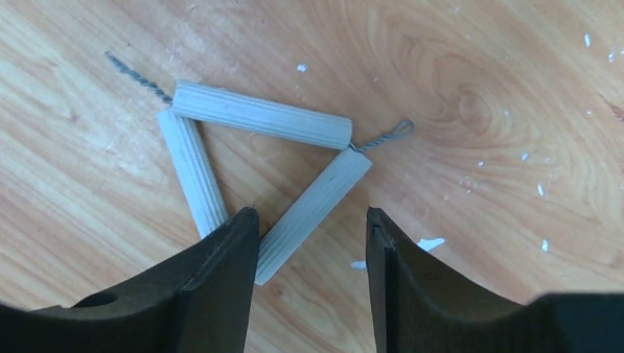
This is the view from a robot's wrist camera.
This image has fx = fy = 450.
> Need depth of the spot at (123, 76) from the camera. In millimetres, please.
144 millimetres.
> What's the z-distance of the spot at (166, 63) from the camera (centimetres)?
14.4 centimetres.
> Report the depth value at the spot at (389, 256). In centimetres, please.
9.9 centimetres.
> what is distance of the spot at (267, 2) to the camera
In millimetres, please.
143 millimetres.
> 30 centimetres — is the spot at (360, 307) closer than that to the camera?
Yes.
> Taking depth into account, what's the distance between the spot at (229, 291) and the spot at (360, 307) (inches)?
2.9 inches.
